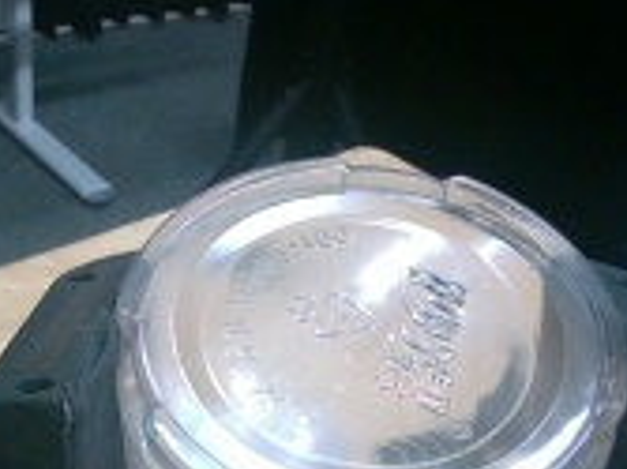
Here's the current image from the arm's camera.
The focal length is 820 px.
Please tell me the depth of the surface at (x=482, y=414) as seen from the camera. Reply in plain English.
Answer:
I'd say 83 millimeters.
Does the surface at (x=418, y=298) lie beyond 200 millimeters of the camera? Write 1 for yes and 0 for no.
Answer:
0
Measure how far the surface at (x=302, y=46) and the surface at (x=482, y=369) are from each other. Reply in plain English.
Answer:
Roughly 1629 millimeters in a straight line.
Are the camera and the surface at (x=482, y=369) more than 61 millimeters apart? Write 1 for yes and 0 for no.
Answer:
1
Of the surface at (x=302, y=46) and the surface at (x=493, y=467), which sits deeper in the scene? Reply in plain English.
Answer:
It would be the surface at (x=302, y=46).
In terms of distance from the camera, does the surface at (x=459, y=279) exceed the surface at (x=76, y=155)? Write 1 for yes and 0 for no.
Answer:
0
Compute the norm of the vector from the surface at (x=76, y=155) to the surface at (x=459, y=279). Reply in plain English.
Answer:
~1884 millimeters
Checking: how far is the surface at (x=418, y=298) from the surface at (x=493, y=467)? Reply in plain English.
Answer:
They're about 22 millimeters apart.
